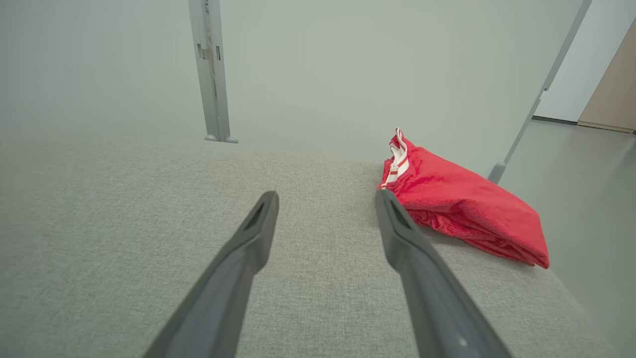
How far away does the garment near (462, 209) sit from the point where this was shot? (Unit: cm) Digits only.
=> 26.6
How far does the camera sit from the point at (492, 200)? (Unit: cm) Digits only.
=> 28.6
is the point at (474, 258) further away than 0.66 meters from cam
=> no
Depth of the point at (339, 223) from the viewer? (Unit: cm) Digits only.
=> 29.4
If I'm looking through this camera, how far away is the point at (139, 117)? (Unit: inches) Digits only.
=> 30.3
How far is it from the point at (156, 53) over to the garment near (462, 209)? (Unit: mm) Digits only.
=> 835
